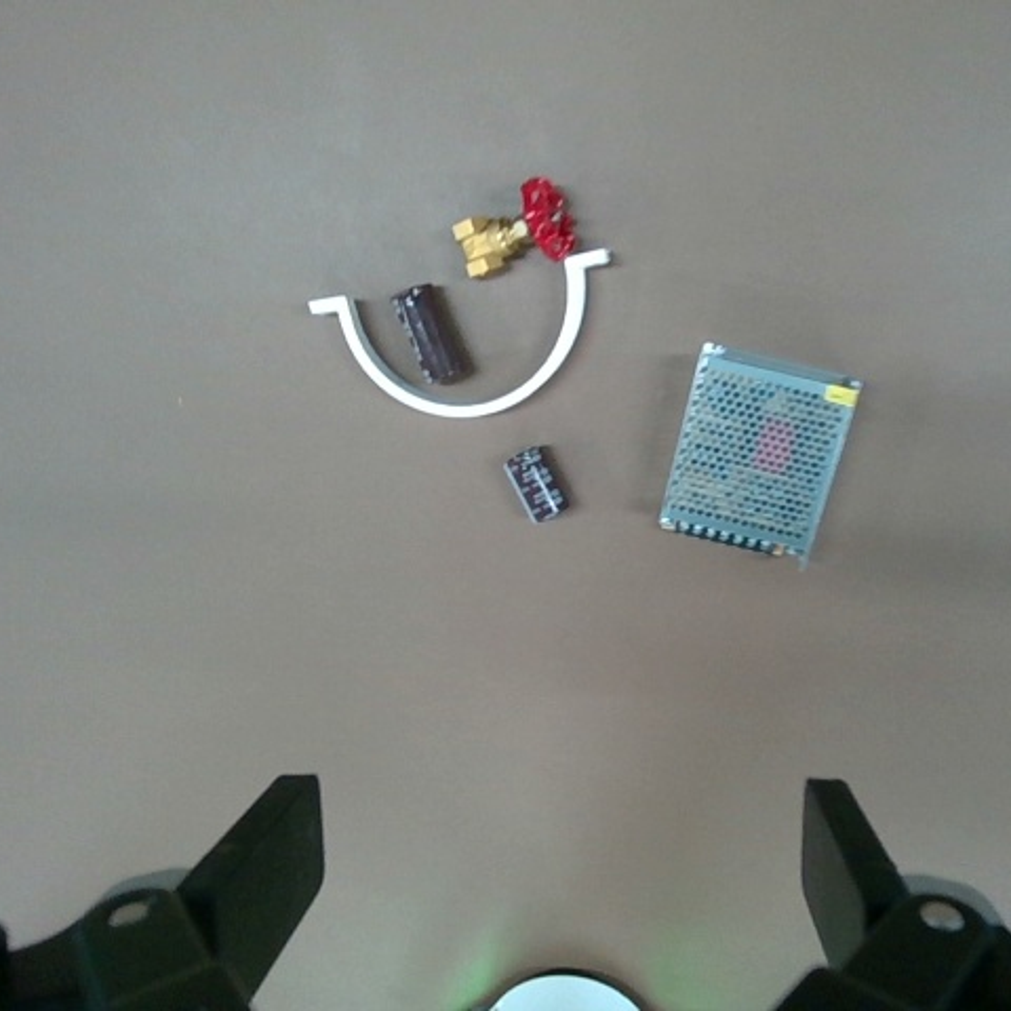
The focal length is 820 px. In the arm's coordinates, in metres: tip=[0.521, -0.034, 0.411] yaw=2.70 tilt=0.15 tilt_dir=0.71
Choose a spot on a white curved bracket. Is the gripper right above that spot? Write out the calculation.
White curved bracket: at (342, 306)
Going straight down, the gripper lands at: (635, 467)
Error right in the image ~ -0.189 m
Error up in the image ~ 0.114 m
Image right, in the arm's axes = (cos(yaw), sin(yaw)) = (cos(2.70), sin(2.70)) = (-0.904, 0.427)
Image up, in the arm's axes = (-sin(yaw), cos(yaw)) = (-0.427, -0.904)
Move = error right * image right + error up * image up = -0.189 * (-0.904, 0.427) + 0.114 * (-0.427, -0.904) = (0.122, -0.184) m
New position = tip + move = (0.521, -0.034) + (0.122, -0.184) = (0.643, -0.218) m
Distance to move = sqrt(0.122**2 + (-0.184)**2) = 0.221 m
Lined up (within 0.02 m)? 0.221 >= 0.02, so no
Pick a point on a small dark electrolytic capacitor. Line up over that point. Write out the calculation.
Small dark electrolytic capacitor: at (422, 310)
Going straight down, the gripper lands at: (635, 467)
Error right in the image ~ -0.135 m
Error up in the image ~ 0.111 m
Image right, in the arm's axes = (cos(yaw), sin(yaw)) = (cos(2.70), sin(2.70)) = (-0.904, 0.427)
Image up, in the arm's axes = (-sin(yaw), cos(yaw)) = (-0.427, -0.904)
Move = error right * image right + error up * image up = -0.135 * (-0.904, 0.427) + 0.111 * (-0.427, -0.904) = (0.075, -0.158) m
New position = tip + move = (0.521, -0.034) + (0.075, -0.158) = (0.596, -0.192) m
Distance to move = sqrt(0.075**2 + (-0.158)**2) = 0.175 m
Lined up before moving (within 0.02 m)? 0.175 >= 0.02, so no
